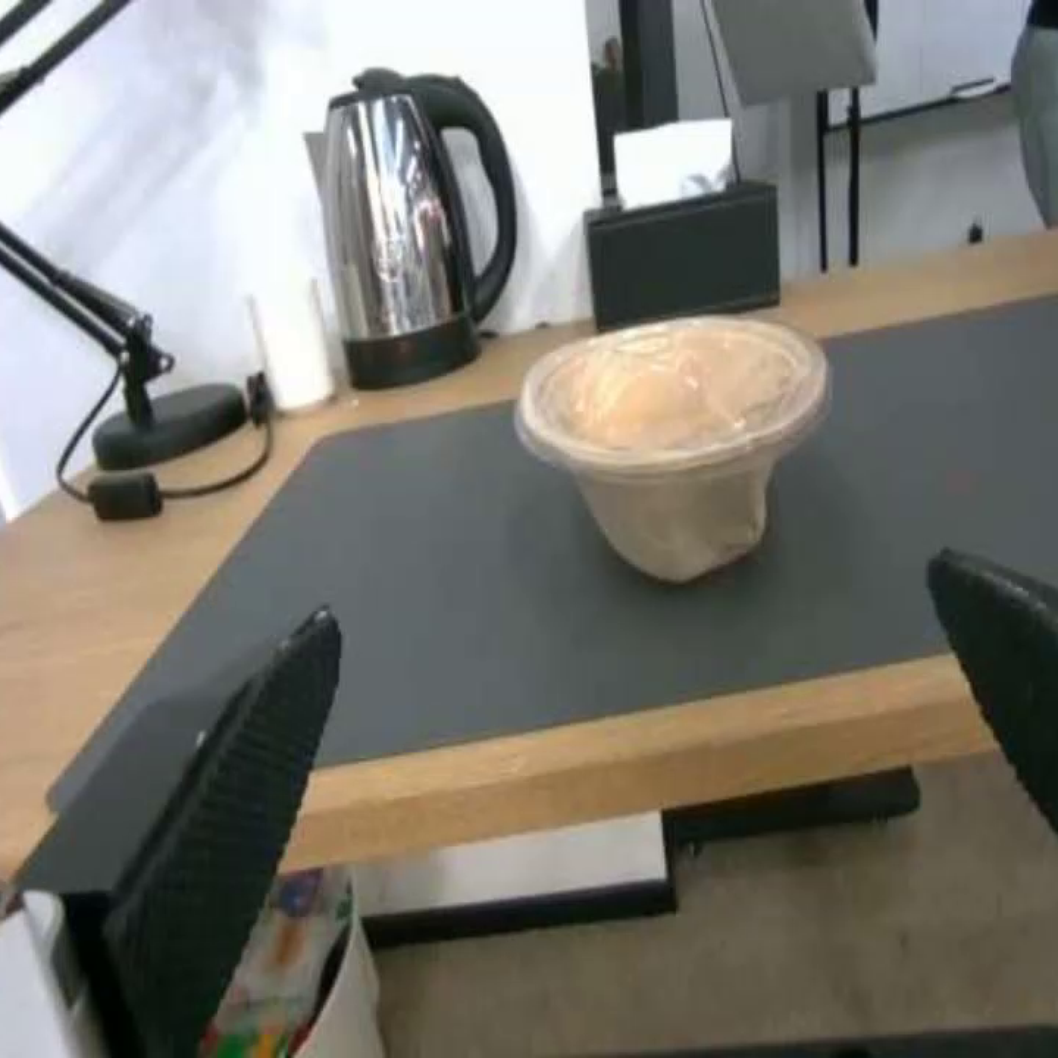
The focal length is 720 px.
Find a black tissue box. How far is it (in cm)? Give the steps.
Location: (695, 254)
Edge pixels: (589, 267), (778, 241)
Apparent span = √((778 - 589)² + (267 - 241)²) = 191 px
Actual span ≈ 19.7 cm
Distance from the camera = focal length × actual span / apparent span = 720 × 19.7 / 191 = 74.3 cm
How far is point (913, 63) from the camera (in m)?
2.42
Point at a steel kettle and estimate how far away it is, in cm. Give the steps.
Location: (410, 296)
Edge pixels: (325, 233), (515, 215)
Apparent span = √((515 - 325)² + (233 - 215)²) = 191 px
Actual span ≈ 19.8 cm
Distance from the camera = focal length × actual span / apparent span = 720 × 19.8 / 191 = 74.6 cm
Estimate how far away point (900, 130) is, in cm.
264.7
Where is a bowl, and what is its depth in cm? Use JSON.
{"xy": [592, 409], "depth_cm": 41.2}
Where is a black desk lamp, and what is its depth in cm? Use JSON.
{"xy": [160, 428], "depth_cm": 67.5}
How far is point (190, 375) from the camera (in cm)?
90.1
